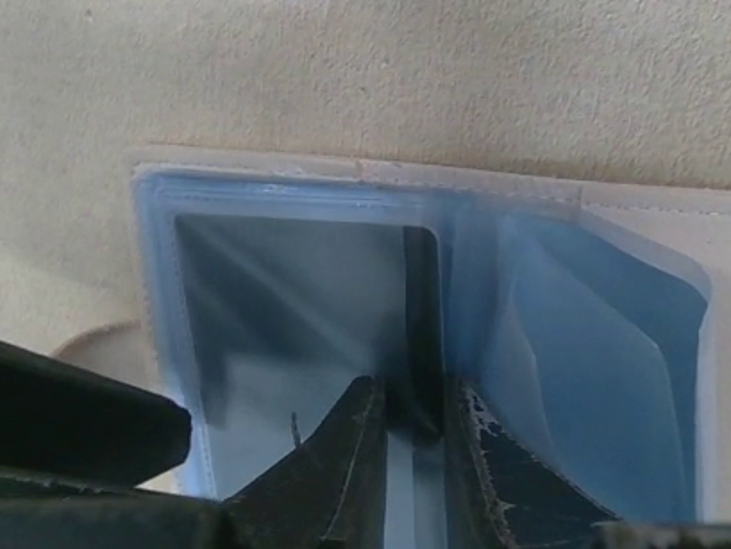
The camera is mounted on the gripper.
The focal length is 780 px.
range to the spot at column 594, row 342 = 13 centimeters.
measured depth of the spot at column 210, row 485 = 19 centimeters.
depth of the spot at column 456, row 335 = 14 centimeters.
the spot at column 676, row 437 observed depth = 13 centimeters.
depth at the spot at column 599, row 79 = 12 centimeters.
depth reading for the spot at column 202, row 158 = 16 centimeters.
